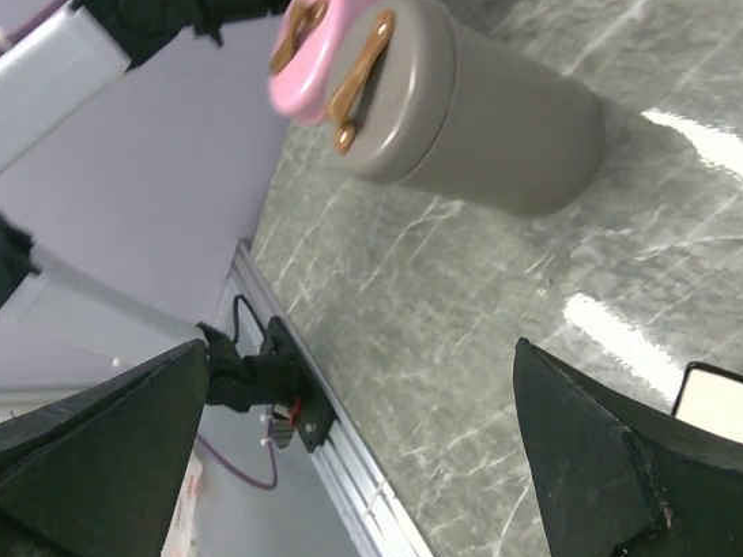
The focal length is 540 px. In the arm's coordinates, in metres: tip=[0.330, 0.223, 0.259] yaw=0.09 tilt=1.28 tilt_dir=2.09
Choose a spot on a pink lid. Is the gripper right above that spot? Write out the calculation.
Pink lid: pixel (298, 89)
Where the gripper would land: (715, 367)
Offset right in the picture ≈ -0.172 m
Offset up in the picture ≈ 0.186 m
Picture right, in the arm's axes = (cos(yaw), sin(yaw)) = (cos(0.09), sin(0.09)) = (0.996, 0.090)
Picture up, in the arm's axes = (-sin(yaw), cos(yaw)) = (-0.090, 0.996)
Move = offset right * picture right + offset up * picture up = -0.172 * (0.996, 0.090) + 0.186 * (-0.090, 0.996) = (-0.188, 0.170) m
Target = tip + move = (0.330, 0.223) + (-0.188, 0.170) = (0.142, 0.393) m
Distance to move = sqrt((-0.188)^2 + 0.170^2) = 0.253 m
Lined up (within 0.02 m)? 0.253 >= 0.02, so no
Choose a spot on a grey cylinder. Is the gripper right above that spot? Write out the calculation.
Grey cylinder: pixel (457, 119)
Where the gripper would land: (715, 367)
Offset right in the picture ≈ -0.065 m
Offset up in the picture ≈ 0.131 m
Picture right, in the arm's axes = (cos(yaw), sin(yaw)) = (cos(0.09), sin(0.09)) = (0.996, 0.090)
Picture up, in the arm's axes = (-sin(yaw), cos(yaw)) = (-0.090, 0.996)
Move = offset right * picture right + offset up * picture up = -0.065 * (0.996, 0.090) + 0.131 * (-0.090, 0.996) = (-0.077, 0.125) m
Target = tip + move = (0.330, 0.223) + (-0.077, 0.125) = (0.253, 0.348) m
Distance to move = sqrt((-0.077)^2 + 0.125^2) = 0.147 m
Lined up (within 0.02 m)? 0.147 >= 0.02, so no
